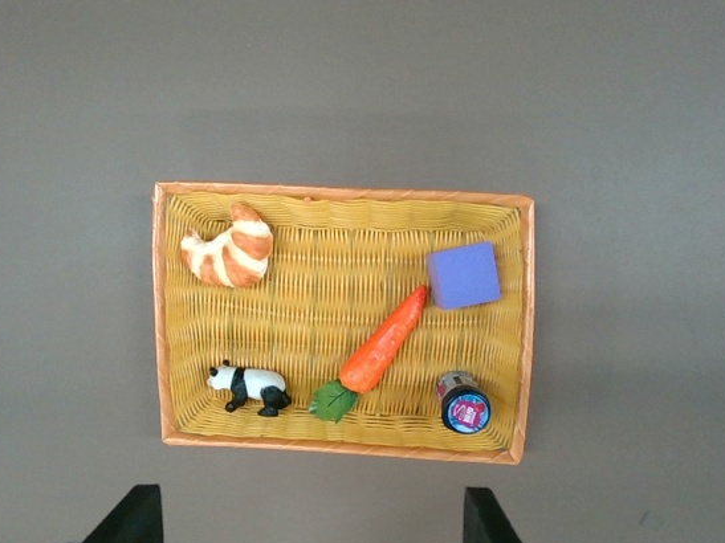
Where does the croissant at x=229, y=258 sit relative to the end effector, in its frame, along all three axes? left 0.114 m, then up 0.097 m, then forward 0.397 m
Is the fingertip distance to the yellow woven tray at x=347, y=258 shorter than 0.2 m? no
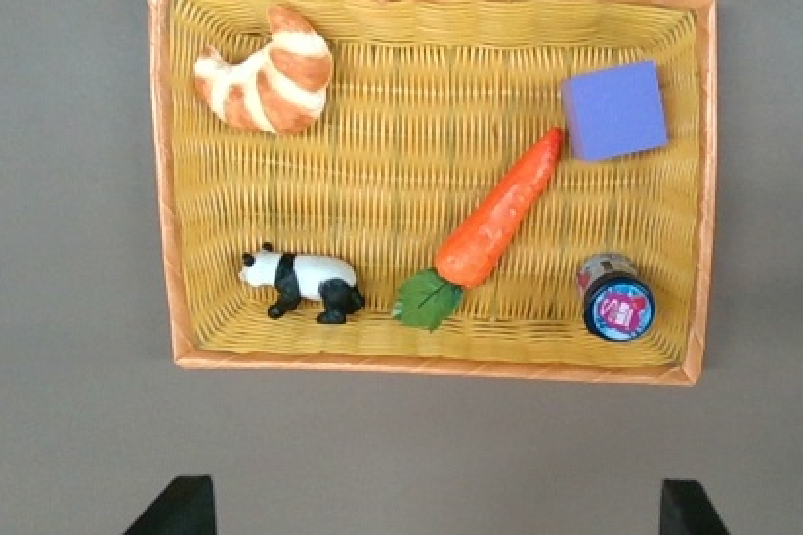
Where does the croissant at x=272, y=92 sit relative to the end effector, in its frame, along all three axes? left 0.143 m, then up 0.133 m, then forward 0.392 m
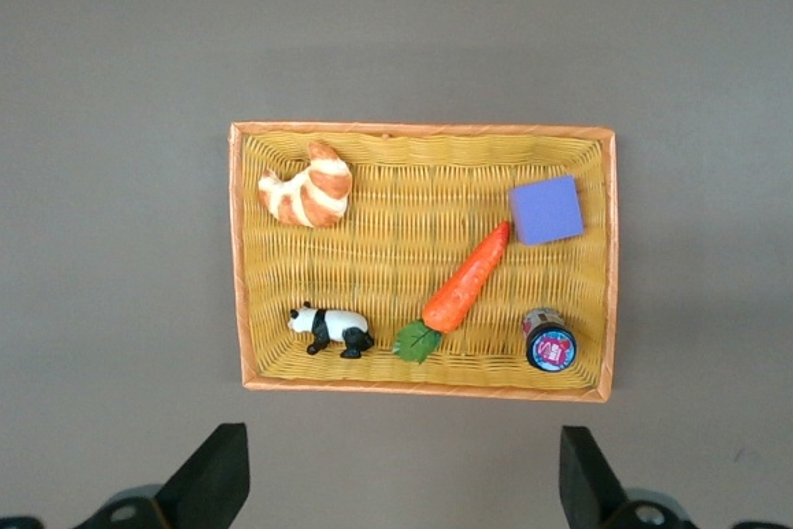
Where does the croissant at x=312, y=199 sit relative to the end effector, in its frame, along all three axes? left 0.122 m, then up 0.087 m, then forward 0.405 m
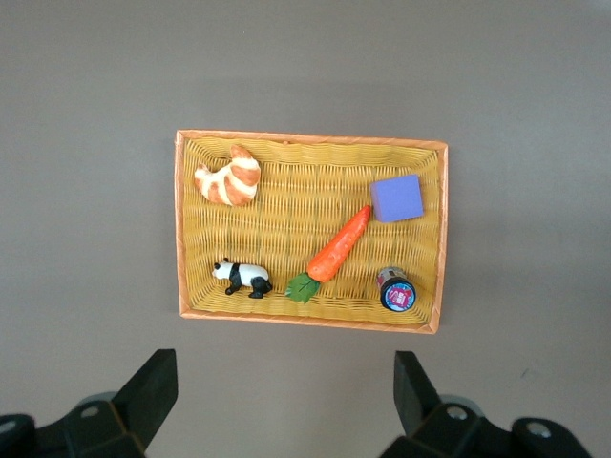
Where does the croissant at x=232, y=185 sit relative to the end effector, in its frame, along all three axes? left 0.104 m, then up 0.099 m, then forward 0.400 m
